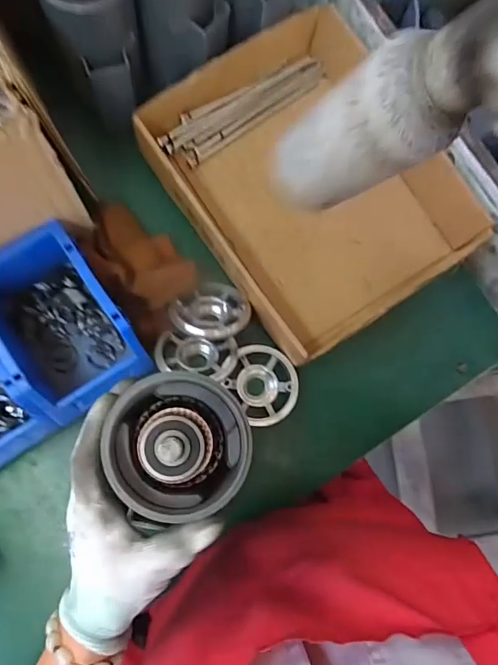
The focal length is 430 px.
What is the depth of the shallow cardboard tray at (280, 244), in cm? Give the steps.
Opposite edges: (218, 58), (396, 306)
Actual size ≈ 32.1 cm
Size in pixels = sqrt((396 - 218)^2 + (306 - 58)^2) = 305 px
Depth = focal length * actual size / size in pixels = 430 * 32.1 / 305 = 45.3 cm
